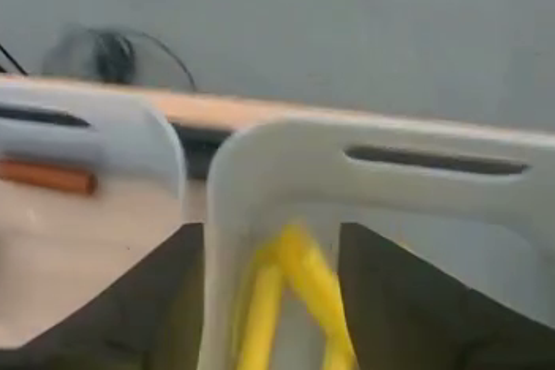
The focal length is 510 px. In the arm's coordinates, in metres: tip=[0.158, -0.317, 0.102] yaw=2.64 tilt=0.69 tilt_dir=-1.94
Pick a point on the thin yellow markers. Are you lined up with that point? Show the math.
Thin yellow markers: pixel (263, 305)
Going straight down, the gripper lands at: (280, 282)
Gap right in the picture: about -0.008 m
Gap up in the picture: about -0.009 m
Picture right, in the arm's axes = (cos(yaw), sin(yaw)) = (cos(2.64), sin(2.64)) = (-0.877, 0.481)
Picture up, in the arm's axes = (-sin(yaw), cos(yaw)) = (-0.481, -0.877)
Move = gap right * picture right + gap up * picture up = -0.008 * (-0.877, 0.481) + (-0.009) * (-0.481, -0.877) = (0.011, 0.004) m
New position = tip + move = (0.158, -0.317) + (0.011, 0.004) = (0.169, -0.313) m
Length of the move = sqrt(0.011^2 + 0.004^2) = 0.012 m
Lined up (within 0.02 m)? 0.012 < 0.02, so yes
